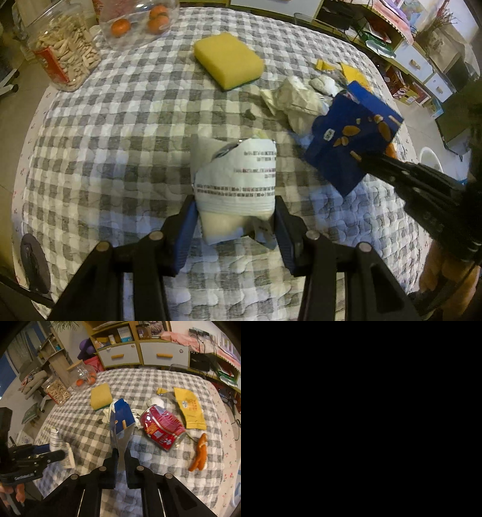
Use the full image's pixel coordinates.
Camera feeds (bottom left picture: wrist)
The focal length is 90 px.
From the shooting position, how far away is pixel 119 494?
0.13m

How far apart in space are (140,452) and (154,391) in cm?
17.8

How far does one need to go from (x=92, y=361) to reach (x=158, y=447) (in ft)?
3.25

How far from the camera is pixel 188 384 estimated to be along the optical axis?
22.2 cm

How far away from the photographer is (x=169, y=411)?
194 mm

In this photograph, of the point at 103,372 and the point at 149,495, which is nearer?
the point at 149,495

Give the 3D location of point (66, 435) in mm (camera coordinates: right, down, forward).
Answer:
(-161, 25, 240)

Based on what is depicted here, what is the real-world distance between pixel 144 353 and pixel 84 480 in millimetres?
777

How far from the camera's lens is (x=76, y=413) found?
0.922 feet

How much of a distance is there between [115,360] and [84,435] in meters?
0.75

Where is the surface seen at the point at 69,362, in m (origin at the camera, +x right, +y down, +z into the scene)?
(-0.877, -1.095, 1.106)

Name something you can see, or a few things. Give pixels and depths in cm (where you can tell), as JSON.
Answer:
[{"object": "cabinets", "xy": [141, 355], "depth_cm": 54.7}, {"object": "yellow packet", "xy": [190, 410], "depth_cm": 16.1}, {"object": "red wrapper", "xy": [161, 425], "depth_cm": 15.1}, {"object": "orange peel", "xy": [199, 453]}, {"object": "grey-and-white checked quilted table", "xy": [150, 384], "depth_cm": 26.2}, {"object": "yellow sponge", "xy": [101, 398], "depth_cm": 23.2}]

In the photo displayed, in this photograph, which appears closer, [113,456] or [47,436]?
[113,456]

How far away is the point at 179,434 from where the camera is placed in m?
0.12

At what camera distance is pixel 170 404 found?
0.665 feet

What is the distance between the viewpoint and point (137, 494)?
126 mm

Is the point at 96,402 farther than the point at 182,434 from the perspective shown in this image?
Yes

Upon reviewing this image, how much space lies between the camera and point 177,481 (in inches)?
2.18
